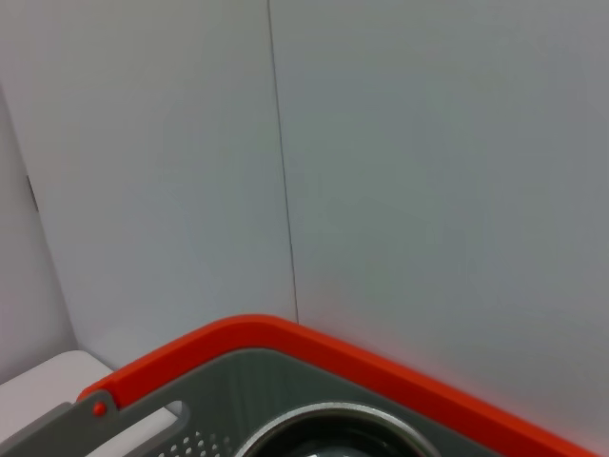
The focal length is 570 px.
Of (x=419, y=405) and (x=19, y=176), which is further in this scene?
(x=19, y=176)

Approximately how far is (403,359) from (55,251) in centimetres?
46.9

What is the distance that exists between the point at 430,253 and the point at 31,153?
1.535 ft

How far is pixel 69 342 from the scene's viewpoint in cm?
74.0

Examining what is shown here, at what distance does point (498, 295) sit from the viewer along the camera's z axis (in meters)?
0.310

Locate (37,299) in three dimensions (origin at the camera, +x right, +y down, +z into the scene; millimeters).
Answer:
(-326, 82, 695)

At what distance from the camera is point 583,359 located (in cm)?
29.1

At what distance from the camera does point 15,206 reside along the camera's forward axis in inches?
25.44

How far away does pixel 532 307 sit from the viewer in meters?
0.300

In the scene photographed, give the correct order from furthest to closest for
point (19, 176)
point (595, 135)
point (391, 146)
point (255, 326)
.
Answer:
1. point (19, 176)
2. point (255, 326)
3. point (391, 146)
4. point (595, 135)

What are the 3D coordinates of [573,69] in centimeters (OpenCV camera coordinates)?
(11.1, -6.8, 24.5)

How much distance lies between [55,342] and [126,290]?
0.196 m

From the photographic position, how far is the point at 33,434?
33.1 cm

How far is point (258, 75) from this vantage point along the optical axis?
0.365m

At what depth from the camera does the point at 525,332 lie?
30.8 cm

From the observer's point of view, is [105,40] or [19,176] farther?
[19,176]

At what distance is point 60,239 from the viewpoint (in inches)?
25.66

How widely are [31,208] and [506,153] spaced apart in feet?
1.836

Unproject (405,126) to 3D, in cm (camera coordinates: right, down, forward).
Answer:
(5.1, -5.6, 30.8)

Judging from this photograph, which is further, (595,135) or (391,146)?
(391,146)

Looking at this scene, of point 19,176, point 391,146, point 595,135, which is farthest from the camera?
point 19,176

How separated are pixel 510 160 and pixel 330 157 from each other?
0.367 feet

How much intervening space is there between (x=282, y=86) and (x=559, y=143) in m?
0.168
